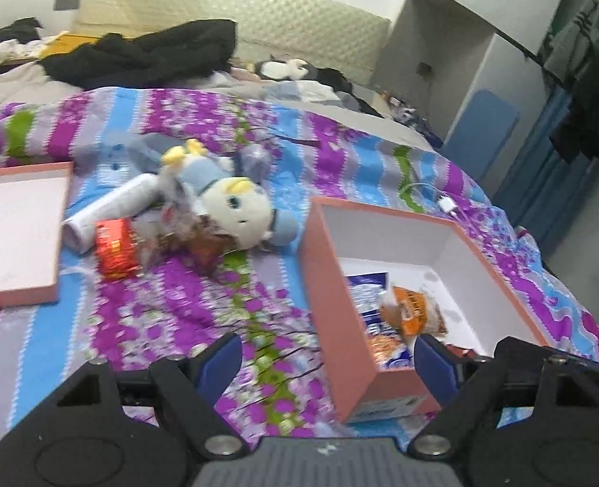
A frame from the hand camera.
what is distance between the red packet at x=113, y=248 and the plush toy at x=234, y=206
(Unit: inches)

7.8 inches.

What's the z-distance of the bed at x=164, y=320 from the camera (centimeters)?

43.9 centimeters.

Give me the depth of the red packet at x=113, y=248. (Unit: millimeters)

474 millimeters.

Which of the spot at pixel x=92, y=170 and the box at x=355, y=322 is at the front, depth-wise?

The box at x=355, y=322.

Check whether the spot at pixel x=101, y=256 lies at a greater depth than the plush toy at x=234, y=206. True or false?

False.

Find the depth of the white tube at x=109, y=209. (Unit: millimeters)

513 millimeters.

